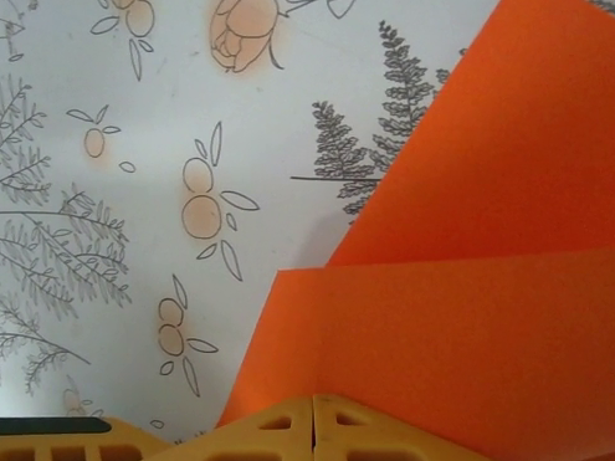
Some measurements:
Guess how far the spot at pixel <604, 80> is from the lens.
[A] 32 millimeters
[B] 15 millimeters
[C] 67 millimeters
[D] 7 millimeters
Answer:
C
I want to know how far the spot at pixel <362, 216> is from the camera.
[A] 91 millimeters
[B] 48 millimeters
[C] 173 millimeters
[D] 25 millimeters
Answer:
A
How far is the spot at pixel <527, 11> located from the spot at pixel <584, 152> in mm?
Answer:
22 millimeters
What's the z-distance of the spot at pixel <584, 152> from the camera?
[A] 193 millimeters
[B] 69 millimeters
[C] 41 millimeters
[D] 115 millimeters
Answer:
B
